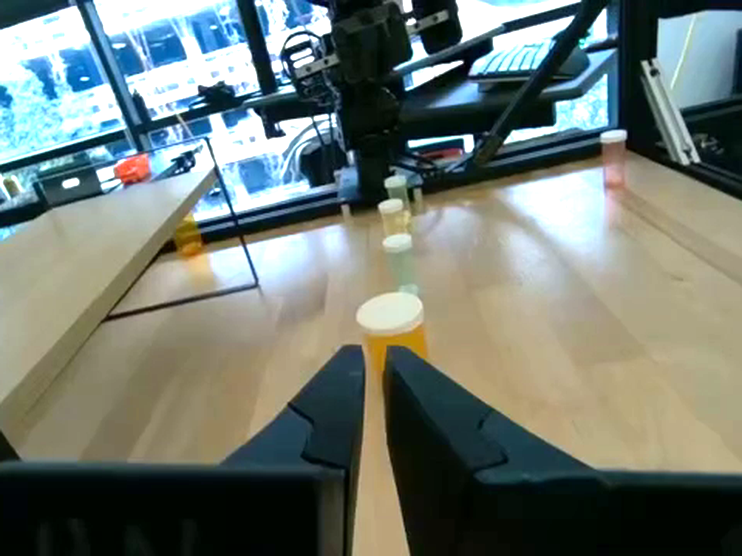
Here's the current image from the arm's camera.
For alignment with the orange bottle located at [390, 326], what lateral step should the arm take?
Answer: 0.031 m right or so.
